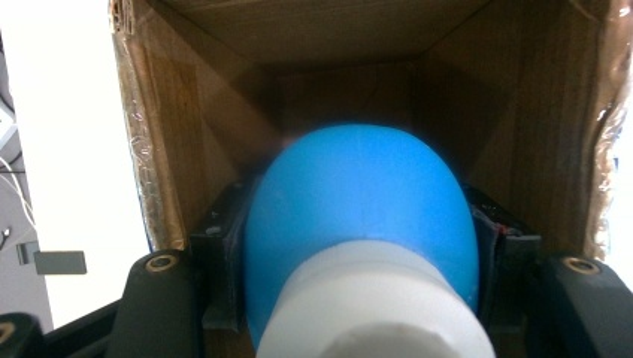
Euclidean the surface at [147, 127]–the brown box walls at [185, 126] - 0.8 cm
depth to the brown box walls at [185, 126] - 7.4 cm
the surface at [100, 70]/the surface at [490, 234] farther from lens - the surface at [100, 70]
